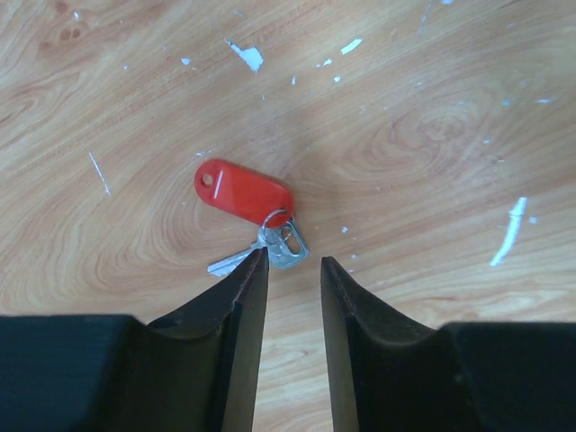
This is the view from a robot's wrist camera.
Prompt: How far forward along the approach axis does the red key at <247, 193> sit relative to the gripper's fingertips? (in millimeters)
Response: Roughly 31 millimeters

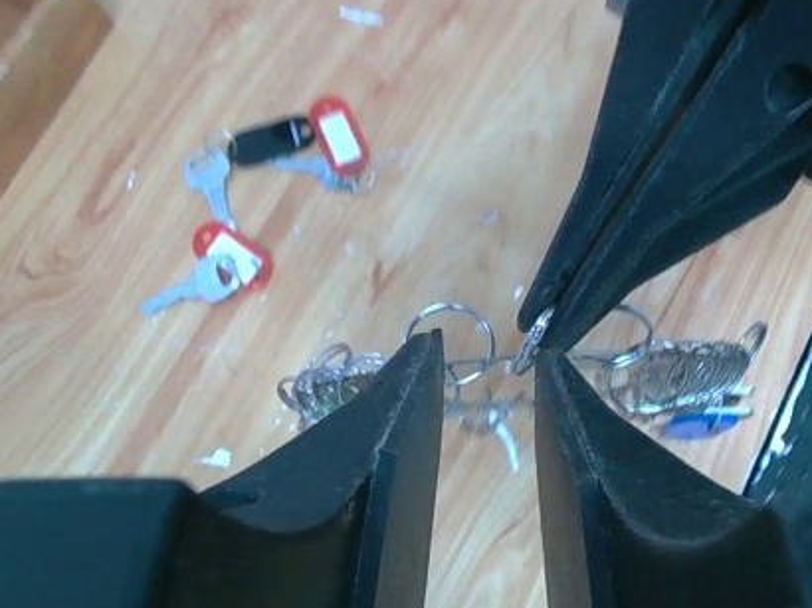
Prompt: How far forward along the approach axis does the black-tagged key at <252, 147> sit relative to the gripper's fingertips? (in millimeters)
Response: Roughly 230 millimeters

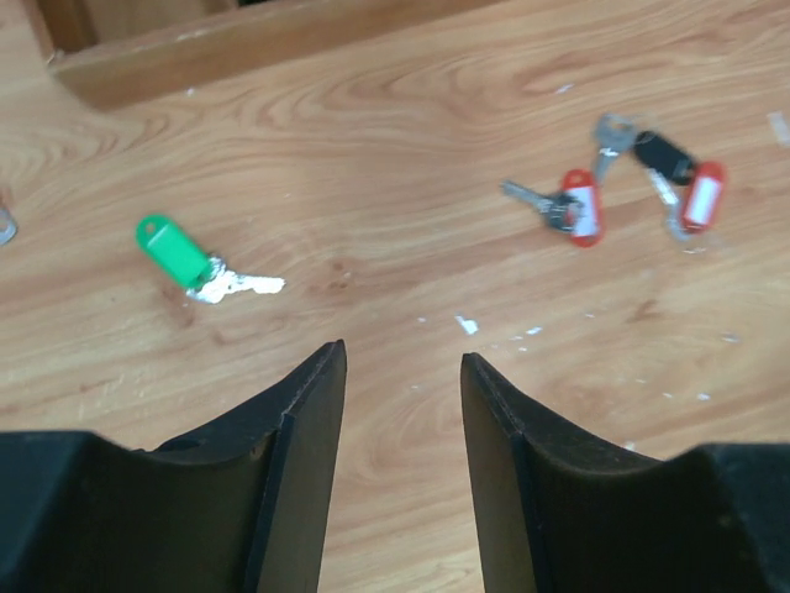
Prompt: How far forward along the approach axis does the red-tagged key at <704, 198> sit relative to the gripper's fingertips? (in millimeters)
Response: Roughly 172 millimeters

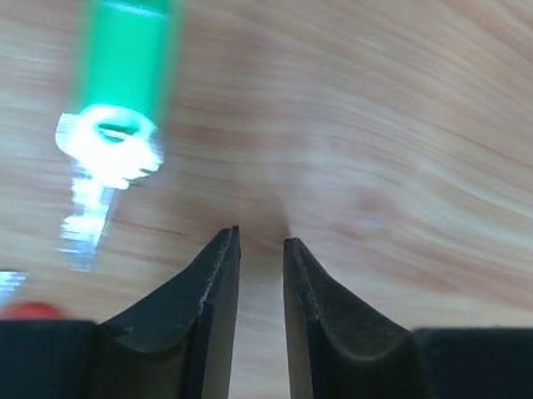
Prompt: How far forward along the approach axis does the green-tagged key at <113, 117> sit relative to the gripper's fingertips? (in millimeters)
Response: Roughly 18 millimeters

